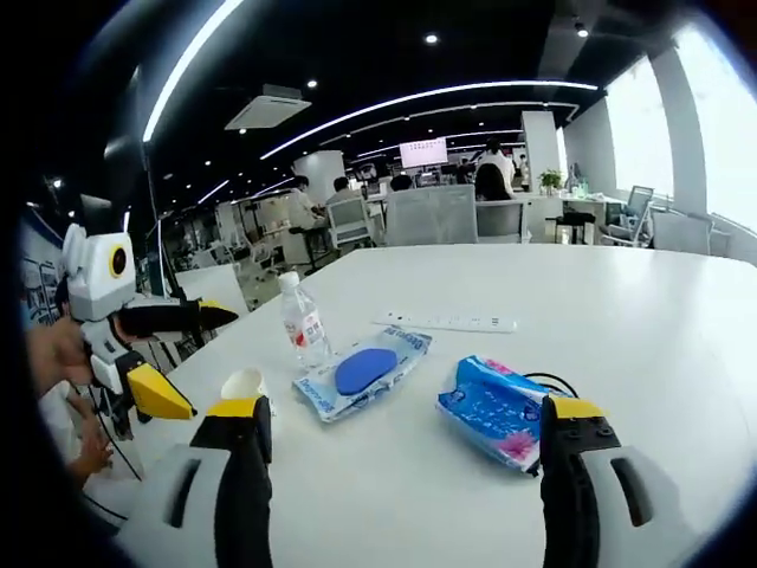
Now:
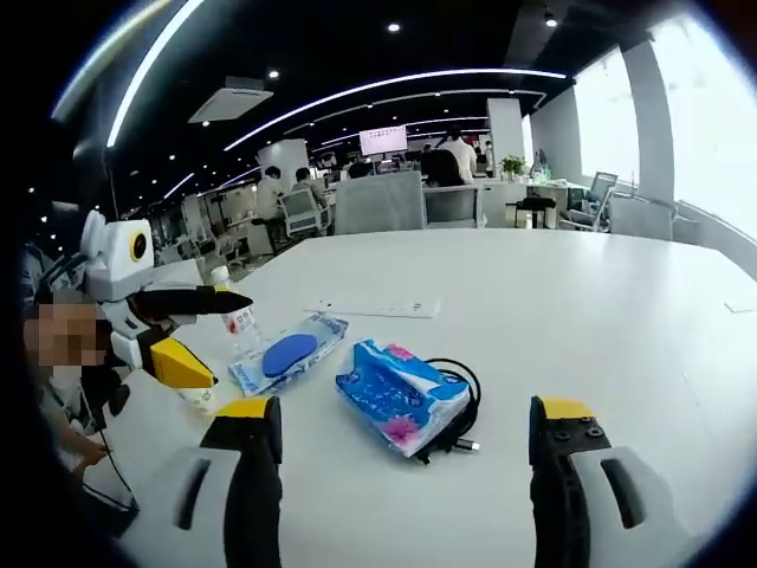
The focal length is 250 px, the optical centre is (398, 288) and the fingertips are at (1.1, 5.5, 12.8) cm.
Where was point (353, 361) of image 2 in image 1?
[455, 378]
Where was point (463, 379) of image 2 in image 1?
[563, 392]
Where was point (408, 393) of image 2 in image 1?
[524, 408]
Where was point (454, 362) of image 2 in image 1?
[551, 376]
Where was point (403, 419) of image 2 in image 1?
[521, 435]
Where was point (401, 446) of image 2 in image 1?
[519, 462]
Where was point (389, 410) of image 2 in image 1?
[506, 426]
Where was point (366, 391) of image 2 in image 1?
[476, 409]
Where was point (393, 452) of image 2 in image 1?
[507, 468]
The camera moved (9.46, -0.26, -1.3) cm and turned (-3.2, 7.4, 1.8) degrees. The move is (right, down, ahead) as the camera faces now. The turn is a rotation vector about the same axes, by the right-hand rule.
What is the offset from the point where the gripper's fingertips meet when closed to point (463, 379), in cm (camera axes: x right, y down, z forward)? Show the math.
In image 1: (563, 392)
Lens distortion: too large to triangulate
Estimated depth: about 30.5 cm
Right of the camera: about 8.5 cm
Down from the camera: about 11.9 cm
Offset = (right, down, depth) - fingertips = (8.5, 11.9, 30.5) - (1.1, 5.5, 12.8) = (7.4, 6.4, 17.7) cm
Is that point where the fingertips would close? no
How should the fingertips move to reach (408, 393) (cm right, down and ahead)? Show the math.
In image 1: (524, 408)
Lens distortion: too large to triangulate
Estimated depth: about 24.6 cm
Right of the camera: about 1.1 cm
Down from the camera: about 11.1 cm
Offset = (right, down, depth) - fingertips = (1.1, 11.1, 24.6) - (1.1, 5.5, 12.8) = (0.0, 5.6, 11.8) cm
Is that point where the fingertips would close? no
